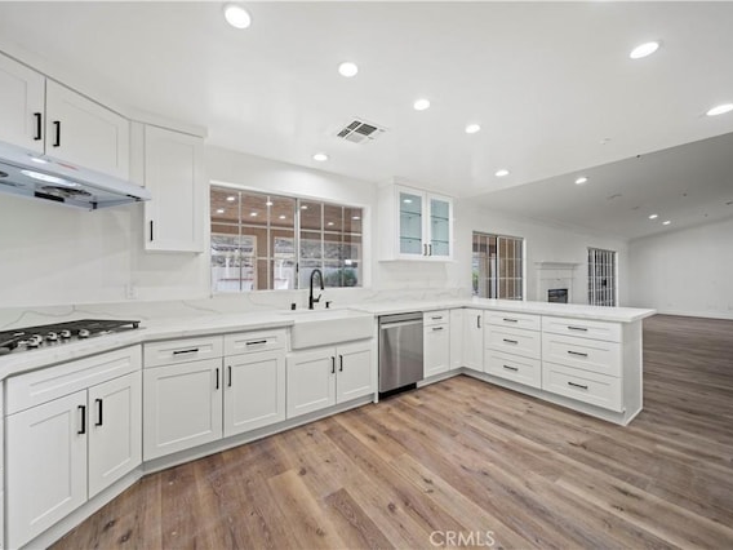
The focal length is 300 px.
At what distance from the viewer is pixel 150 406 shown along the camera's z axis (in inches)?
72.1

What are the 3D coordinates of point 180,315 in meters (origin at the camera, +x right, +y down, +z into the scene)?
(-1.56, 0.34, 2.45)

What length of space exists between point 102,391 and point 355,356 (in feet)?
5.96

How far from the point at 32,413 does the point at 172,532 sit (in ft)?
2.82

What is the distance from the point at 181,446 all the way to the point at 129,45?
93.3 inches

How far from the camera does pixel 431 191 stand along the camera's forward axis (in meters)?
4.10

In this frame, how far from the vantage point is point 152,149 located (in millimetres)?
2191

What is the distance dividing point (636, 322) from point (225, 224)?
12.8ft

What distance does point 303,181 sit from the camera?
10.6 ft

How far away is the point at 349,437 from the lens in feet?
7.75

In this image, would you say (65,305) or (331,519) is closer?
(331,519)

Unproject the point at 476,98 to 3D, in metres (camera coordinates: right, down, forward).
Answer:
(0.75, -1.21, 2.08)

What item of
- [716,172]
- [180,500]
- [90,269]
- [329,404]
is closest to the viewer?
[180,500]

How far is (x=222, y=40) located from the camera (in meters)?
1.51

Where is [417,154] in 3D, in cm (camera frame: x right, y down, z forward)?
(51, -122, 305)

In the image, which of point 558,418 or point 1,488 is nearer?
point 1,488

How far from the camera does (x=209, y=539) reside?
4.68ft

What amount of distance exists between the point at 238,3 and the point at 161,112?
1.27 metres

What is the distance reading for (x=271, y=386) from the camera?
2297 millimetres

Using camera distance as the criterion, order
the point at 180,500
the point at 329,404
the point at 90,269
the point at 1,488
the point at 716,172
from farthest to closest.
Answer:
the point at 716,172 → the point at 329,404 → the point at 90,269 → the point at 180,500 → the point at 1,488

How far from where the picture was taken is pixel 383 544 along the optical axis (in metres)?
1.42

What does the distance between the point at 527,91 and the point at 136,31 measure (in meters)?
2.27

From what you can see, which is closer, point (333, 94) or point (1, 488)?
point (1, 488)
